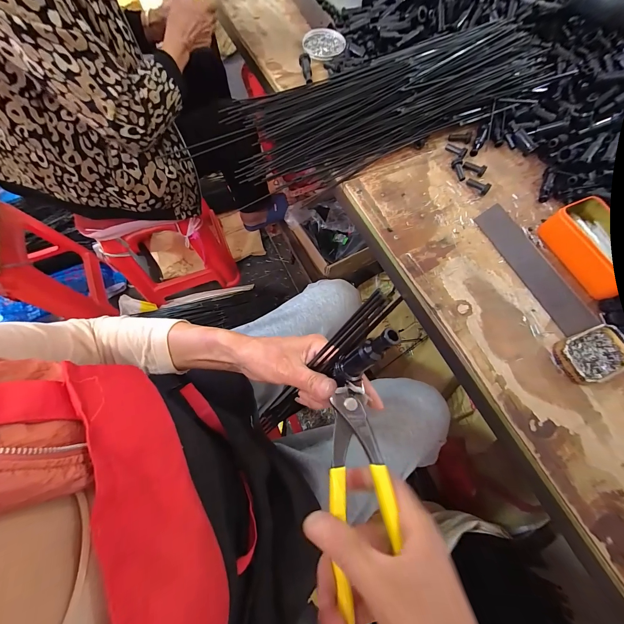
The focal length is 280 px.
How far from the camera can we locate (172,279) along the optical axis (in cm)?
105.2

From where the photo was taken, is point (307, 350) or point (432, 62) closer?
point (307, 350)

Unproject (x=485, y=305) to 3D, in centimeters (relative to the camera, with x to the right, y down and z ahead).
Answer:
(25.1, -0.9, 40.1)

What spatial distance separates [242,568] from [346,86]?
0.761m

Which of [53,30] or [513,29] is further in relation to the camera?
[513,29]

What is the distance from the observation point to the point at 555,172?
0.466 metres

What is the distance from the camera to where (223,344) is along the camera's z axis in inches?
11.75

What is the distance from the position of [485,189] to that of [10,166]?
3.099ft

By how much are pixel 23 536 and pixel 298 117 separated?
1.963ft

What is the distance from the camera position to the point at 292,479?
0.401 metres

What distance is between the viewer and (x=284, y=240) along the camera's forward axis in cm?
127.5

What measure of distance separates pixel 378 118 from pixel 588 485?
599 mm

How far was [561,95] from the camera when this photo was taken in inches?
19.77

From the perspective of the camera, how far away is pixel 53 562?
6.00 inches

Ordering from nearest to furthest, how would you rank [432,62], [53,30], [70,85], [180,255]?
[53,30]
[70,85]
[432,62]
[180,255]

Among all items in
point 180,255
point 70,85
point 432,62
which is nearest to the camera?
point 70,85

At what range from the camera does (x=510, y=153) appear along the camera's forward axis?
50.8 centimetres

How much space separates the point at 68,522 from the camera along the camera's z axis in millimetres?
167

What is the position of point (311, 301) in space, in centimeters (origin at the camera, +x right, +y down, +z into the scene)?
(0.0, -1.9, 47.7)

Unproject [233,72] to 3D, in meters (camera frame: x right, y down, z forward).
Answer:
(-0.485, -1.488, 1.723)

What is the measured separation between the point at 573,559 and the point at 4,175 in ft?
5.126

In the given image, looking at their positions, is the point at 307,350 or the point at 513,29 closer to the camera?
the point at 307,350

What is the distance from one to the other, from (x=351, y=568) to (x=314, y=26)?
0.900m
